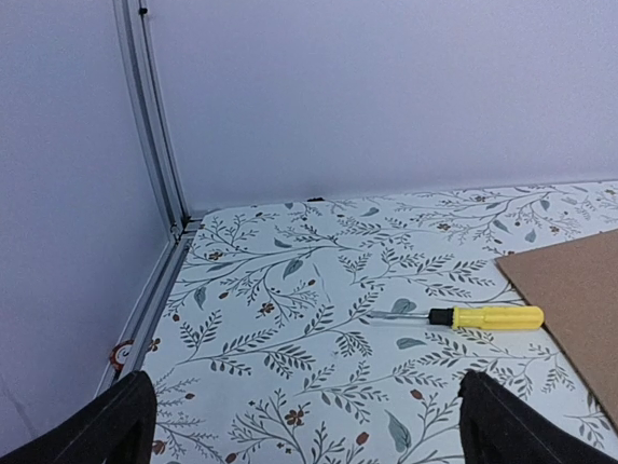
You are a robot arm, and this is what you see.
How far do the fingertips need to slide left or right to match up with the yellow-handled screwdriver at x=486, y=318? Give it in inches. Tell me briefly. Approximately 5.6 in to the right.
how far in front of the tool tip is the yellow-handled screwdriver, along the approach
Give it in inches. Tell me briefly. 5.3 in forward.
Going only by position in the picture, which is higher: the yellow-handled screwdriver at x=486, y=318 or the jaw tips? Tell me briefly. The yellow-handled screwdriver at x=486, y=318 is higher in the picture.
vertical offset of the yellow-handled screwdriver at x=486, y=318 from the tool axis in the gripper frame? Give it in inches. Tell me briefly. You'd move 4.0 in down.
